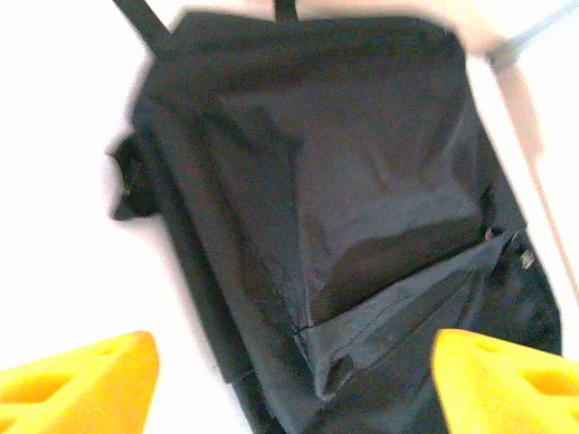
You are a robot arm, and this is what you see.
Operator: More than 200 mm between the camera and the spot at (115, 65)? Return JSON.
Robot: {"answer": true}
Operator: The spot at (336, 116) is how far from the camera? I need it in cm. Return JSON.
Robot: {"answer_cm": 20.9}
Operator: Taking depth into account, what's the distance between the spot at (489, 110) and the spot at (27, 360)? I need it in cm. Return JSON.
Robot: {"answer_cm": 60.0}
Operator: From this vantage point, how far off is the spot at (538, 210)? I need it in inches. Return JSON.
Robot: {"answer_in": 20.3}
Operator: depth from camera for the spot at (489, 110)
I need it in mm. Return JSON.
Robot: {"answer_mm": 524}
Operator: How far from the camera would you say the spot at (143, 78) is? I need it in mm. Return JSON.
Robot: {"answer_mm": 208}
